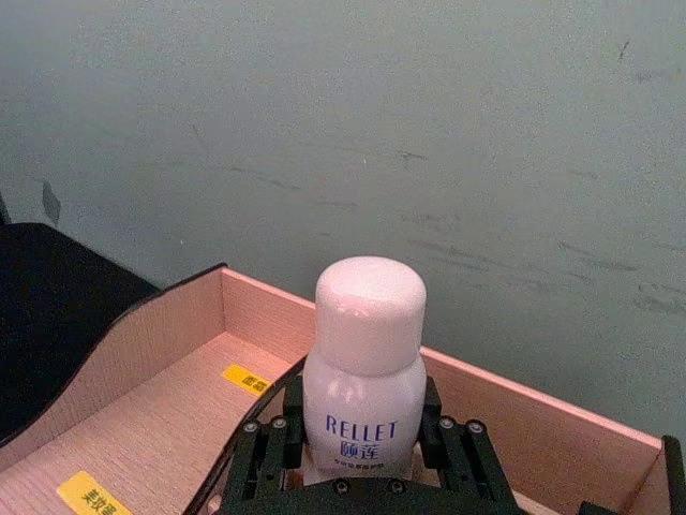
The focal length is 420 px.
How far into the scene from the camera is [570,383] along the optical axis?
27.2 cm

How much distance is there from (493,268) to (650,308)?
0.086 meters

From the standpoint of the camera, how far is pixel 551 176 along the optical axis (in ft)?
0.776

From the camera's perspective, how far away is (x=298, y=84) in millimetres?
314

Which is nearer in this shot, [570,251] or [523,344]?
[570,251]

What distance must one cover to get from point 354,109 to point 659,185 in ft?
0.607

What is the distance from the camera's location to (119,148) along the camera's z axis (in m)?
0.492

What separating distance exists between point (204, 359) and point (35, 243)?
51.0 cm

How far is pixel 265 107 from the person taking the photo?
341mm

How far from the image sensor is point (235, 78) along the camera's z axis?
0.349m

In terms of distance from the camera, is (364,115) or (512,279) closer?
(512,279)

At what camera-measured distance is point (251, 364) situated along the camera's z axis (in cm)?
29.4

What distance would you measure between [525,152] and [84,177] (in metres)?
0.561

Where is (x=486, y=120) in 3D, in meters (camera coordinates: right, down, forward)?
(0.085, -0.080, 0.246)

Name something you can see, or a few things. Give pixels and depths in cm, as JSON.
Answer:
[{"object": "cleanser", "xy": [364, 365], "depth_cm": 12.0}]

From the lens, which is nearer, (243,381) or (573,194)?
(573,194)

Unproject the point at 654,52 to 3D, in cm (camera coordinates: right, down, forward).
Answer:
(14.5, -9.5, 19.3)

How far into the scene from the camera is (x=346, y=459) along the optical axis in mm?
132
